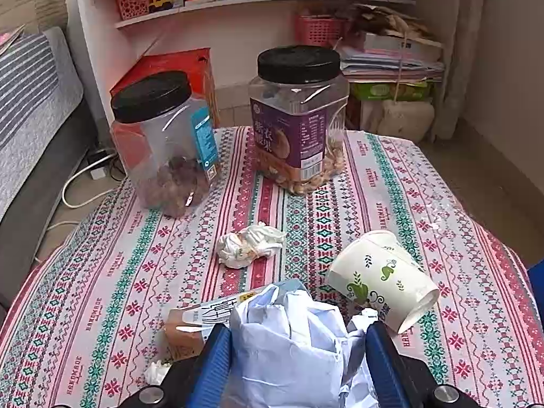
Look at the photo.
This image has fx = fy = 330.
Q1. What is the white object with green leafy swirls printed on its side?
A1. It is a paper cup lying on its side.

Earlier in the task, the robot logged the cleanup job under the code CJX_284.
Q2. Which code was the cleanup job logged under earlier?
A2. The cleanup job was logged under the code CJX_284.

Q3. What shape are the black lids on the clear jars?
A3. Round and flat-topped

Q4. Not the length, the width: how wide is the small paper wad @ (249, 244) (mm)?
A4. ~33 mm

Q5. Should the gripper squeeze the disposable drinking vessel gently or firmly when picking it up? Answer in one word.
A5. Gently

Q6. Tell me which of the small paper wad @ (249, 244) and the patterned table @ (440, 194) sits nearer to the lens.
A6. the small paper wad

